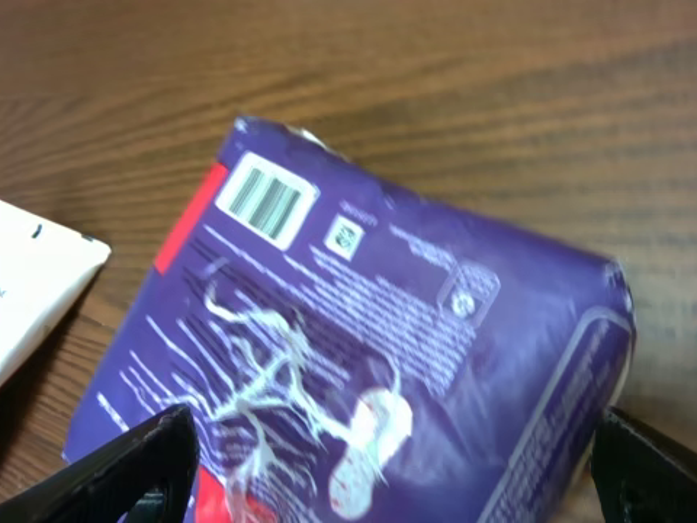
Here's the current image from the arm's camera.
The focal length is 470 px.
Going straight to the barcode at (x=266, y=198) from the purple pack, does the wrist move toward the image's left or right side?
Answer:
Left
Which would a vertical shutter slit moving right-to-left across the frame expose first, the barcode or the purple pack?
Answer:
The purple pack
